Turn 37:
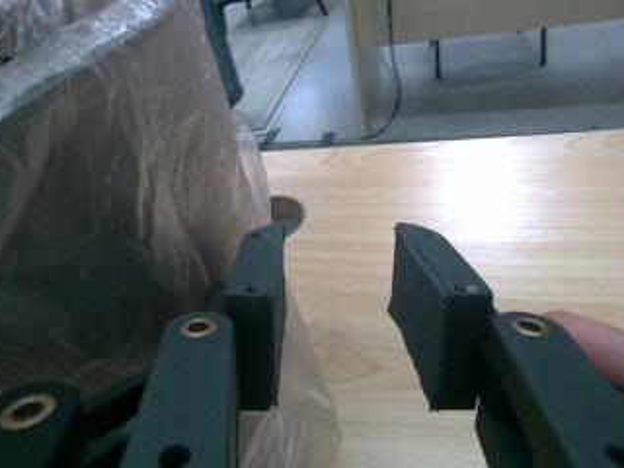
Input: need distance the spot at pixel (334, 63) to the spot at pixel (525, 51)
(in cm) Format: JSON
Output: {"result_cm": 89}
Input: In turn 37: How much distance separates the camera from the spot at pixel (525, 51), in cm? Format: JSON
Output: {"result_cm": 188}
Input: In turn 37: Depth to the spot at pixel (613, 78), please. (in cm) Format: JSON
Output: {"result_cm": 157}
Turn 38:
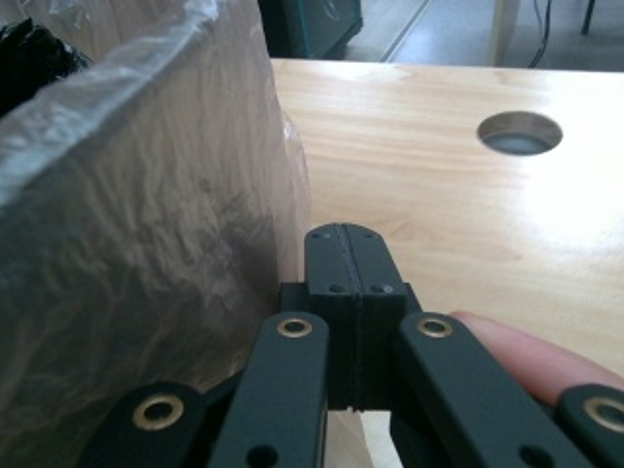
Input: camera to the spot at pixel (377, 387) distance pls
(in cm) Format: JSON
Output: {"result_cm": 8}
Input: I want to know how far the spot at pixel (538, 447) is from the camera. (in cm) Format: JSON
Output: {"result_cm": 5}
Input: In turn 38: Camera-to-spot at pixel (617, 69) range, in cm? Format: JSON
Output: {"result_cm": 144}
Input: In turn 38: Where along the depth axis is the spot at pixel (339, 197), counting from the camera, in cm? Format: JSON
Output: {"result_cm": 26}
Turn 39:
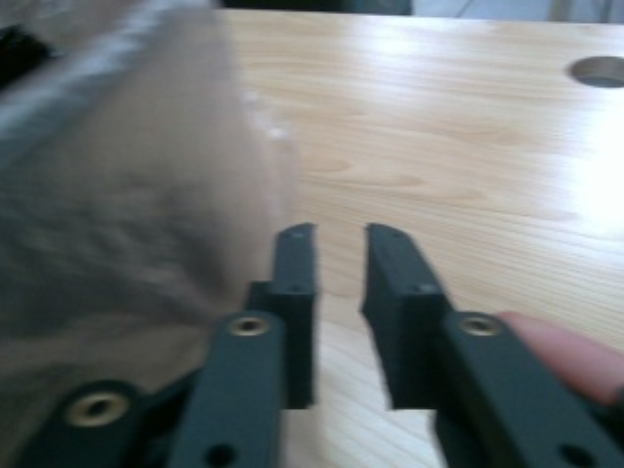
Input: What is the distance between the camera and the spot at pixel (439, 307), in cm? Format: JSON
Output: {"result_cm": 8}
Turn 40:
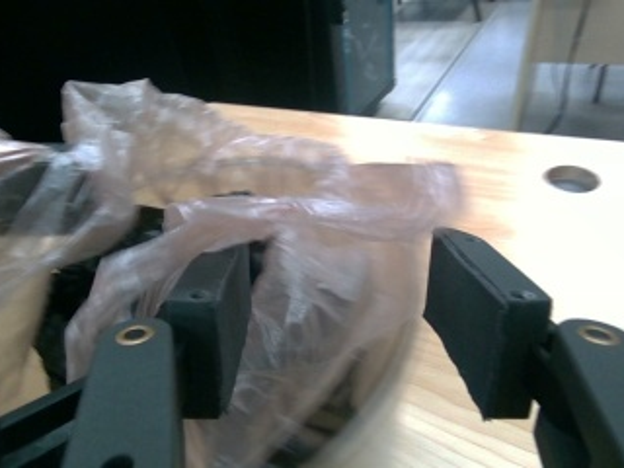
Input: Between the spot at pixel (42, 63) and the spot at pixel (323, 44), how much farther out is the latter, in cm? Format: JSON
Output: {"result_cm": 45}
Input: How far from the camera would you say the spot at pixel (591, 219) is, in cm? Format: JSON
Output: {"result_cm": 37}
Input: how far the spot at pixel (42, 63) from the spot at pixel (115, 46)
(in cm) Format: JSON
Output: {"result_cm": 22}
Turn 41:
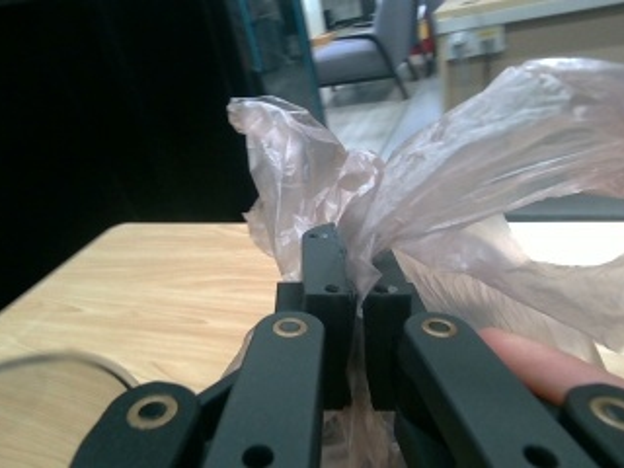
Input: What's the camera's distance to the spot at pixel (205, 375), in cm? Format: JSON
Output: {"result_cm": 36}
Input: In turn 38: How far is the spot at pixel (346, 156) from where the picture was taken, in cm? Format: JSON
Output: {"result_cm": 29}
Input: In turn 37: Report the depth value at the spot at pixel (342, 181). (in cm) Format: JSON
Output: {"result_cm": 30}
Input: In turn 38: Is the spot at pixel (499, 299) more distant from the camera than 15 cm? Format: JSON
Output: {"result": true}
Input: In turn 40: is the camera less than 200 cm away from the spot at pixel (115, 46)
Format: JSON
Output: {"result": true}
